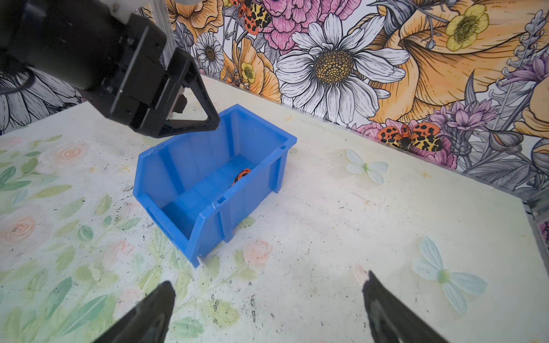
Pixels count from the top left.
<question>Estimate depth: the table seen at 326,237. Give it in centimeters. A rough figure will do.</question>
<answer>34 cm</answer>
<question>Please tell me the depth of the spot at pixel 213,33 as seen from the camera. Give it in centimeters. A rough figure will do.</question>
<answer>64 cm</answer>
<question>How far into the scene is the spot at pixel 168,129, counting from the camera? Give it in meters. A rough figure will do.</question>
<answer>0.17 m</answer>
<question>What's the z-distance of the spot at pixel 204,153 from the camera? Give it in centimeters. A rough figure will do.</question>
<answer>37 cm</answer>
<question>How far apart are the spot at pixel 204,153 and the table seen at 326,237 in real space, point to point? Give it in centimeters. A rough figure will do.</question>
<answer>27 cm</answer>
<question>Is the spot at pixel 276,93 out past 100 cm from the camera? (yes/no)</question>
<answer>No</answer>
